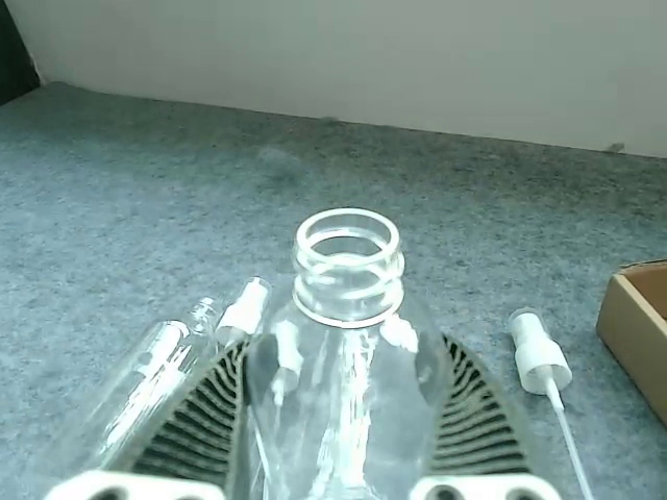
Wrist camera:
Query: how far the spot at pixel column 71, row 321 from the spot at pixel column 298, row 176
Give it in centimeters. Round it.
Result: approx. 21 centimeters
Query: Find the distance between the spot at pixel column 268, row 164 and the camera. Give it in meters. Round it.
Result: approx. 0.44 meters
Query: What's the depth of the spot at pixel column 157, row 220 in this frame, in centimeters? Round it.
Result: approx. 38 centimeters
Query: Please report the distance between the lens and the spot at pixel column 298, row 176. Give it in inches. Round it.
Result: approx. 16 inches
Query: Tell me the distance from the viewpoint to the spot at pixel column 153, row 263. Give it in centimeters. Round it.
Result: approx. 33 centimeters
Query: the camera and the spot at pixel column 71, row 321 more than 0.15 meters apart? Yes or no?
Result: yes
